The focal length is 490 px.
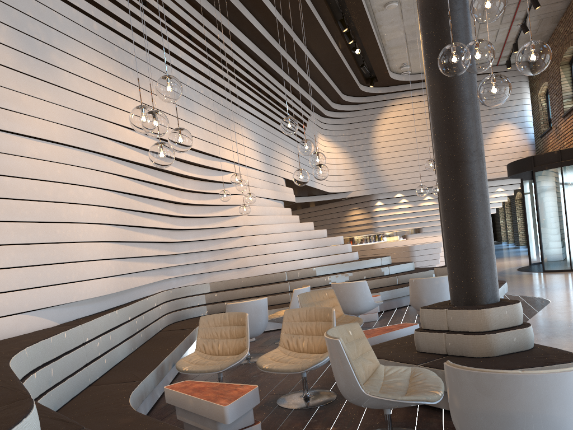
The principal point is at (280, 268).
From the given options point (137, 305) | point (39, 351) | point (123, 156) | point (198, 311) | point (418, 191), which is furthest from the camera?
point (198, 311)

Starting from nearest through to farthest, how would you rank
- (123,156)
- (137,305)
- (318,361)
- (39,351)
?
1. (39,351)
2. (318,361)
3. (123,156)
4. (137,305)

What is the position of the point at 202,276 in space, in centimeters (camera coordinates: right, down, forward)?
(-131, 14, 829)

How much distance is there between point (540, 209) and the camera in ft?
38.2

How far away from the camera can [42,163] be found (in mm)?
4235

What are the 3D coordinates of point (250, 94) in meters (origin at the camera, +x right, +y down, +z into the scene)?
(-0.57, -3.33, 9.48)

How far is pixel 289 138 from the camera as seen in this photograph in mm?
11747

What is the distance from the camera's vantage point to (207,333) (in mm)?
4907

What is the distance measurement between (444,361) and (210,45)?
260 inches

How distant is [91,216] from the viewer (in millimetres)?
4806

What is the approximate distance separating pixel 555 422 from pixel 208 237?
6.70 meters

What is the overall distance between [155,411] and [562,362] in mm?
3341

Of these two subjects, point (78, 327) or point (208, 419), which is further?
point (78, 327)

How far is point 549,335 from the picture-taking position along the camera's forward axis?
554 centimetres

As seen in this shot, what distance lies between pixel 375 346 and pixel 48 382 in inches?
106

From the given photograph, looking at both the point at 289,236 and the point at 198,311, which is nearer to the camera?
the point at 198,311

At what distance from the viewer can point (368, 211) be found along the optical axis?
1649 cm

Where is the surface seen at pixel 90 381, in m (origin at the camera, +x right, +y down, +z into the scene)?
(-1.62, 0.96, 4.21)

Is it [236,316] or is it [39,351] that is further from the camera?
[236,316]

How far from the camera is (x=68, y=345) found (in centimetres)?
383

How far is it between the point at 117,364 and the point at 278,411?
1.85m

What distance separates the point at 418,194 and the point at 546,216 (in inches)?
255

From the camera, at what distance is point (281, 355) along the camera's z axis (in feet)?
14.6
